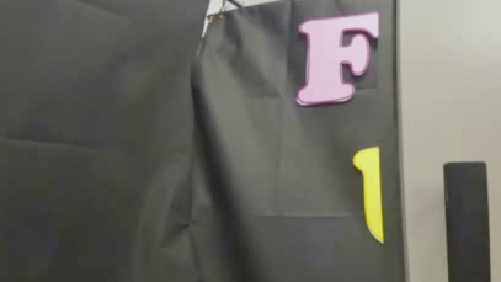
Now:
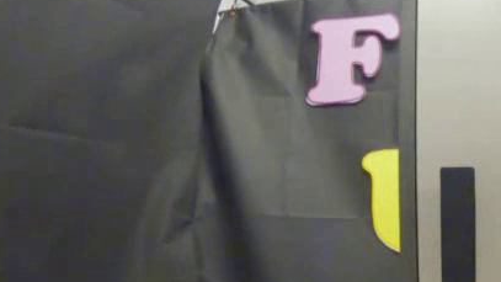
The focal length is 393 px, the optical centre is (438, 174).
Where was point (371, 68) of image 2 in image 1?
[359, 66]
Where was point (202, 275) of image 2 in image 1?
[200, 276]
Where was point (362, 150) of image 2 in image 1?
[353, 148]
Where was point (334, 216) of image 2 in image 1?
[327, 214]
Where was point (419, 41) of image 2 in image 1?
[400, 38]
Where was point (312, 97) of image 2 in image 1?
[302, 98]
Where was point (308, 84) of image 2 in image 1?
[297, 84]
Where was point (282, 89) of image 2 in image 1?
[272, 90]
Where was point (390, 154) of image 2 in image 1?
[376, 150]
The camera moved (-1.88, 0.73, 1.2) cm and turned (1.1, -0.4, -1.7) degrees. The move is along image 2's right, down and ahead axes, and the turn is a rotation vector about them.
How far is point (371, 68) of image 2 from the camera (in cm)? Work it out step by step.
Match in image 1: (359, 66)
Lens distortion: too large to triangulate
Estimated depth ≈ 111.7 cm
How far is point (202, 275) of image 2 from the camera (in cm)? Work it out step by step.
Match in image 1: (200, 276)
Lens distortion: too large to triangulate
Estimated depth ≈ 90.8 cm
